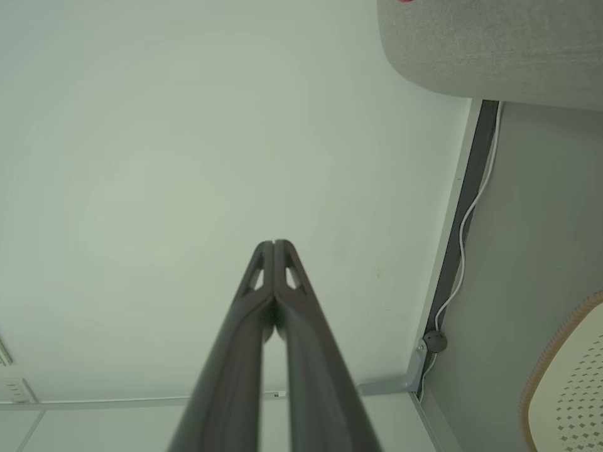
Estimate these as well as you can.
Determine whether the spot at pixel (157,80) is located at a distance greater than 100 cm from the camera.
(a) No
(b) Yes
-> a
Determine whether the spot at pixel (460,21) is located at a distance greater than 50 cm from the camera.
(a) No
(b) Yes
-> a
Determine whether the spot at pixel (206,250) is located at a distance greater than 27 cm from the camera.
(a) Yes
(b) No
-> a
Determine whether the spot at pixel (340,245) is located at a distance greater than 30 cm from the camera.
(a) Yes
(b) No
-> a
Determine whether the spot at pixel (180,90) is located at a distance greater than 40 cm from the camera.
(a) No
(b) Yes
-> b
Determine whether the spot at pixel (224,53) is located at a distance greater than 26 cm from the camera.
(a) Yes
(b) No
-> a
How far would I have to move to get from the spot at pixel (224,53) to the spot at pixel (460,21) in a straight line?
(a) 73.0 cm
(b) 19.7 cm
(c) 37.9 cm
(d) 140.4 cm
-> c
